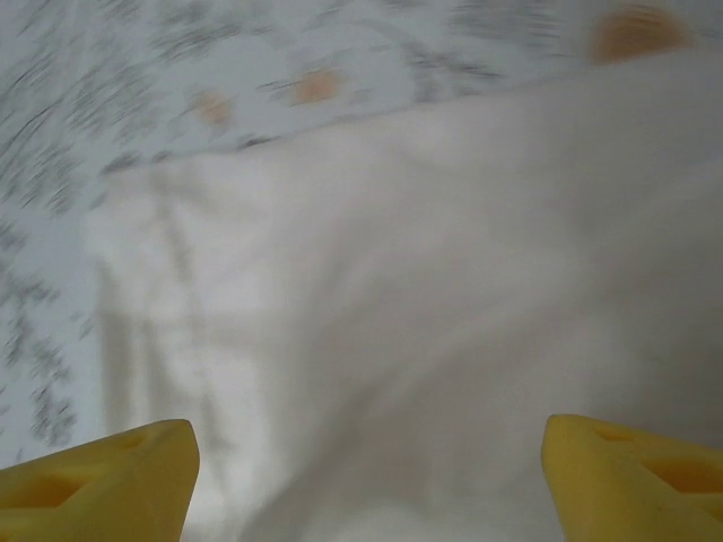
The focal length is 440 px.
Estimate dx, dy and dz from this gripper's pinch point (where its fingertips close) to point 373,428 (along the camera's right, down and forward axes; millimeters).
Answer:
(2, 22, 68)

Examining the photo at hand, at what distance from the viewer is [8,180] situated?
0.18 metres

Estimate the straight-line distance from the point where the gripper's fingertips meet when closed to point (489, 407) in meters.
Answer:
0.08

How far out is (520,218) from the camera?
16.8 cm

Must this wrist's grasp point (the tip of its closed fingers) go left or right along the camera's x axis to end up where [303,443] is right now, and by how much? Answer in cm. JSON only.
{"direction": "left", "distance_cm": 2.4}

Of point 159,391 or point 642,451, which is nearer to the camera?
point 642,451

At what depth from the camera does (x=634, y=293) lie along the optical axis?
163 millimetres

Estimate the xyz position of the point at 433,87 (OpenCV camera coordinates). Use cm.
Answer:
(2.7, -7.3, 17.6)

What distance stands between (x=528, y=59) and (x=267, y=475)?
0.624 ft

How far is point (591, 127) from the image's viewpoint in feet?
0.56

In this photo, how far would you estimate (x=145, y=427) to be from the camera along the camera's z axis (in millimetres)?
86

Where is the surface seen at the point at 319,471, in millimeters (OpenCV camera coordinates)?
(-17, 73, 160)

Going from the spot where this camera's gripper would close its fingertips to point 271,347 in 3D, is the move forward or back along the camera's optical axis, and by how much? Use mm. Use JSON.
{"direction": "forward", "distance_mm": 73}

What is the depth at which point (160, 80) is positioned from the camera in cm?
18.1

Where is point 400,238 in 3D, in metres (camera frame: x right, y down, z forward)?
(0.014, -0.012, 0.169)

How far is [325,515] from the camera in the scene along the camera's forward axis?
15.8cm

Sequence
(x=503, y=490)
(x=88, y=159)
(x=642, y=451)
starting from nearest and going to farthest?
(x=642, y=451) < (x=503, y=490) < (x=88, y=159)

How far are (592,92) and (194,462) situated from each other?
18.7 cm

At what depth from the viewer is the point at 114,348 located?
168 mm

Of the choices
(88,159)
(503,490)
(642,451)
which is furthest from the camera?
(88,159)

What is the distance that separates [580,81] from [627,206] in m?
0.05

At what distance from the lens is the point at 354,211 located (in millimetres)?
171

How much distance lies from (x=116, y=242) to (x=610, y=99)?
0.20 m

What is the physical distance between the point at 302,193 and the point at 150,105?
74 mm

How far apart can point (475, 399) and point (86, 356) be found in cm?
14.8
